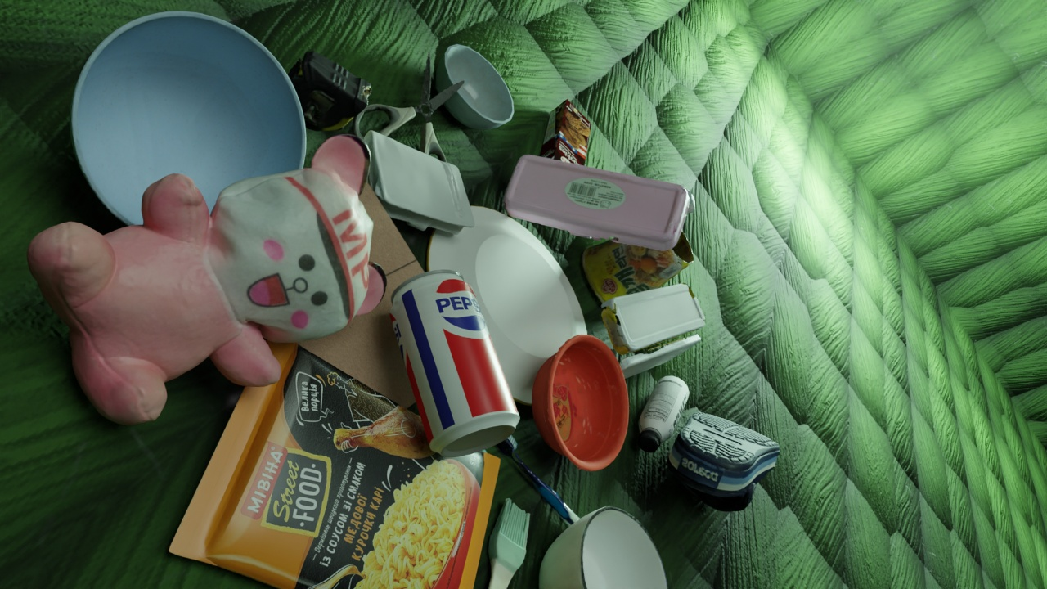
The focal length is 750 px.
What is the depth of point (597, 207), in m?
0.810
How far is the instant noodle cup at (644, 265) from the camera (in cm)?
91.5
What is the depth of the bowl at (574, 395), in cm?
73.2
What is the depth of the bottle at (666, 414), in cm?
85.8
